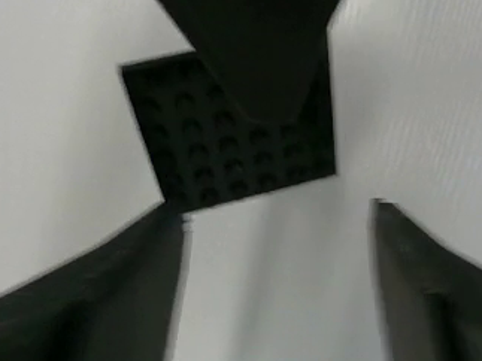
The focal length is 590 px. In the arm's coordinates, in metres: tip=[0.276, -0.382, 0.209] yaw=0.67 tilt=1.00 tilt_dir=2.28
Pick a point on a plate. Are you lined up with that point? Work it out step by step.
Plate: pixel (223, 143)
Spot straight below the gripper: (310, 218)
Error right in the image ≈ -0.011 m
Error up in the image ≈ 0.017 m
Image right, in the arm's axes = (cos(yaw), sin(yaw)) = (cos(0.67), sin(0.67)) = (0.784, 0.621)
Image up, in the arm's axes = (-sin(yaw), cos(yaw)) = (-0.621, 0.784)
Move = error right · image right + error up · image up = -0.011 · (0.784, 0.621) + 0.017 · (-0.621, 0.784) = (-0.019, 0.006) m
New position = tip + move = (0.276, -0.382) + (-0.019, 0.006) = (0.257, -0.376) m
Length of the move = √((-0.019)² + 0.006²) = 0.01992 m
Lined up (within 0.02 m)? 0.01992 < 0.02, so yes
